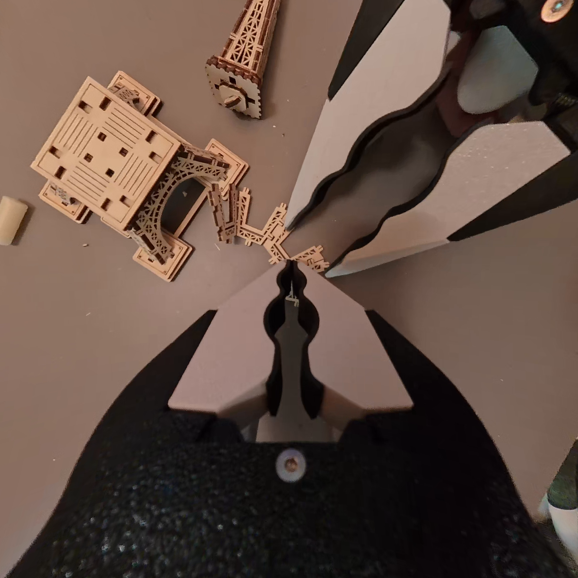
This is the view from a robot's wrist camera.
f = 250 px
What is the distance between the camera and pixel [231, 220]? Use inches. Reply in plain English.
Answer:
The z-distance from the camera to pixel [231, 220] is 5.8 in.
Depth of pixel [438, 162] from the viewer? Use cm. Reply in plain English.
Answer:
Seen from the camera, pixel [438, 162] lies at a depth of 15.6 cm.
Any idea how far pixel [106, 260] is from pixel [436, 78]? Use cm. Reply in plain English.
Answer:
distance from pixel [106, 260] to pixel [436, 78] is roughly 17.8 cm
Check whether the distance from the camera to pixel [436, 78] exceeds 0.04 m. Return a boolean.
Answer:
True
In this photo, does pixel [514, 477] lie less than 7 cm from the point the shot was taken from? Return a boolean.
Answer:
False
